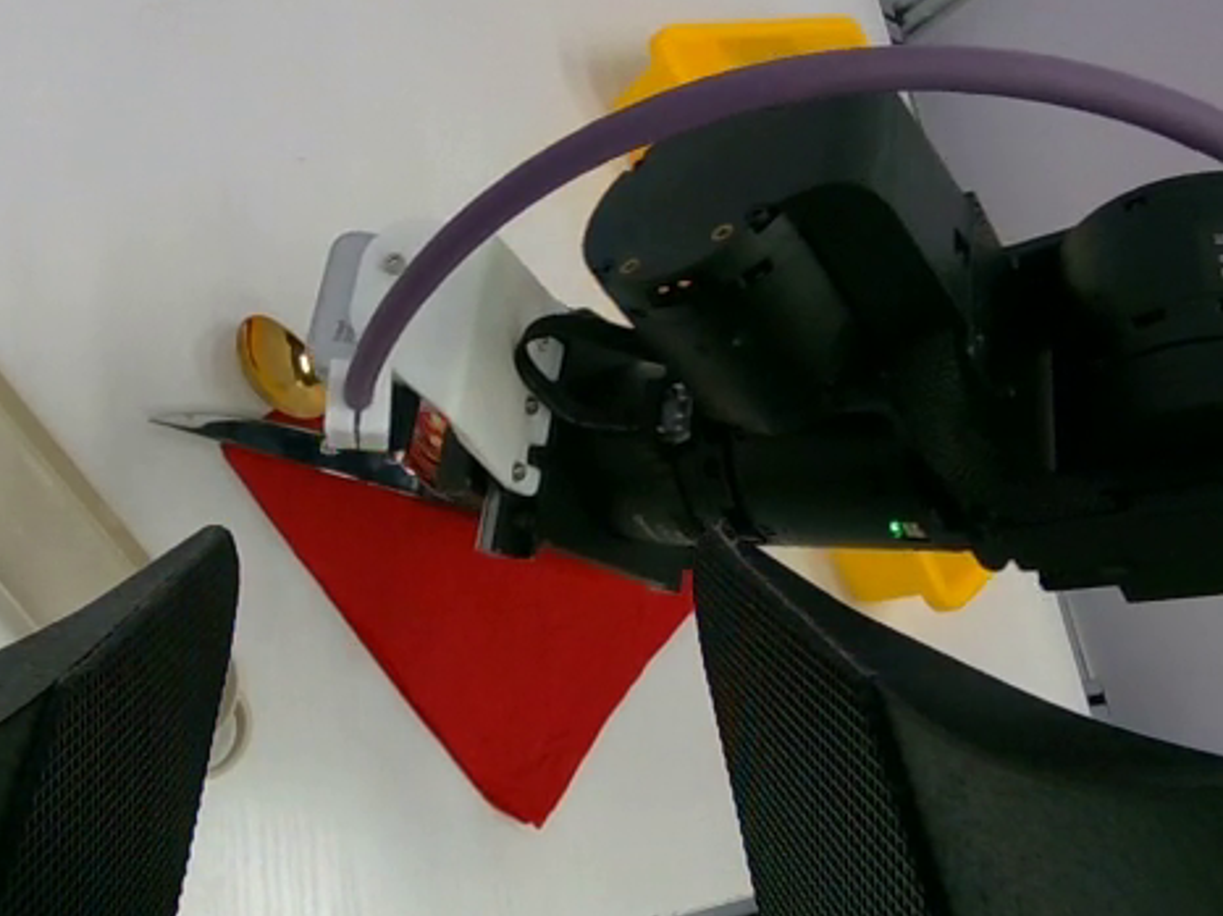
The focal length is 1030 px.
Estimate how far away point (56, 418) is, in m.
0.376
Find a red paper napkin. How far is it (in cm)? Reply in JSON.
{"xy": [515, 657], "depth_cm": 45.7}
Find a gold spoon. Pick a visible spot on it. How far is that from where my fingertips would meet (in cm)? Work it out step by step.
Where the fingertips would meet: pixel (461, 565), depth ~ 14.9 cm
Gold spoon: pixel (276, 360), depth ~ 41.3 cm
Forward = object depth - fingertip depth = 41.3 - 14.9 = 26.4 cm
Right of the fingertips ~ -8.0 cm
Down from the fingertips ~ -5.0 cm
Straight-line distance = sqrt(forward**2 + right**2 + down**2) = sqrt(26.4**2 + (-8.0)**2 + (-5.0)**2) = 28.0 cm
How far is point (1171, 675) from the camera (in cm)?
78.5
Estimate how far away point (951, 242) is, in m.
0.208
